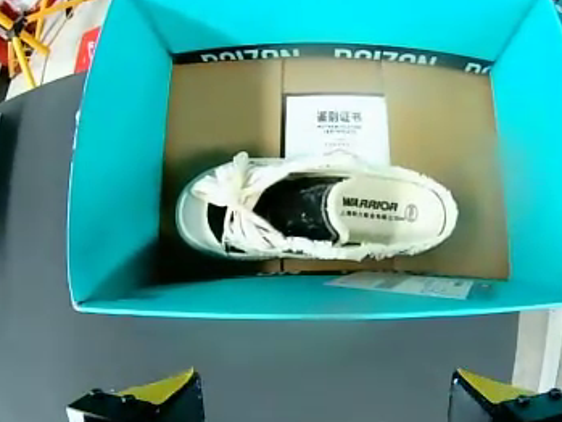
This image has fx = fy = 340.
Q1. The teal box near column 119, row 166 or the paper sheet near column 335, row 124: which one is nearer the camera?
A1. teal box

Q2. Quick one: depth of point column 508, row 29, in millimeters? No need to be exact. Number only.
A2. 258

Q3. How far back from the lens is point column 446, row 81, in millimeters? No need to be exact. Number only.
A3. 344

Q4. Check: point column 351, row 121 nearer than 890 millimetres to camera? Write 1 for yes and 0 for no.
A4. 1

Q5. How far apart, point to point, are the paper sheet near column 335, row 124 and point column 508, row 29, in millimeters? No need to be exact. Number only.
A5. 220

